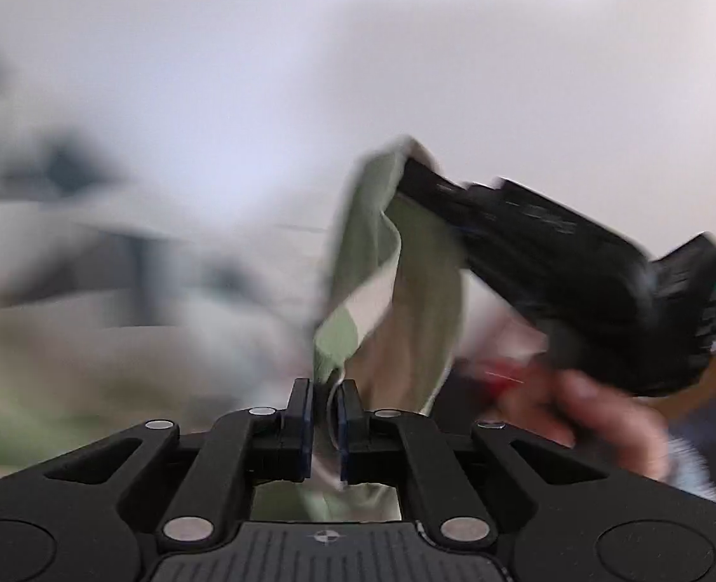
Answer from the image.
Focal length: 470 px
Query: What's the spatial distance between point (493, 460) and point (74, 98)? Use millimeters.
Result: 551 mm
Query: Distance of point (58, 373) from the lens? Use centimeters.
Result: 30.0 cm
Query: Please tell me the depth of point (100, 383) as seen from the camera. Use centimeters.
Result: 33.2 cm
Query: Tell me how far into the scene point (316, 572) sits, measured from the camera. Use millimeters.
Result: 54 mm
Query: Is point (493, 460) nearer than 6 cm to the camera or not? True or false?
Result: False
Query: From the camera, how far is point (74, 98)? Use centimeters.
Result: 43.9 cm
